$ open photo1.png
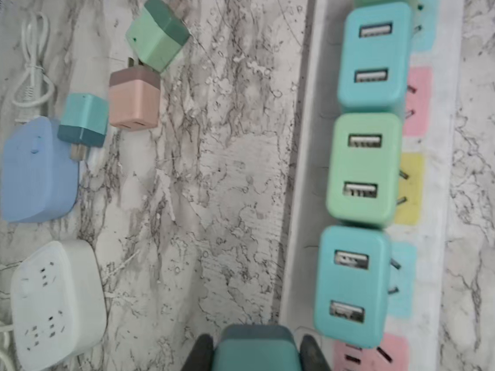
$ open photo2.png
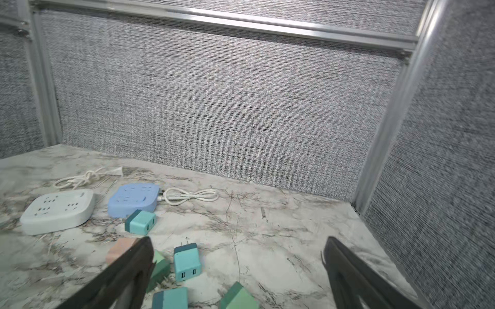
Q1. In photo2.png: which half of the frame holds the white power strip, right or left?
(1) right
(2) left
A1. 2

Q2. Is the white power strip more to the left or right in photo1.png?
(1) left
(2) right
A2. 1

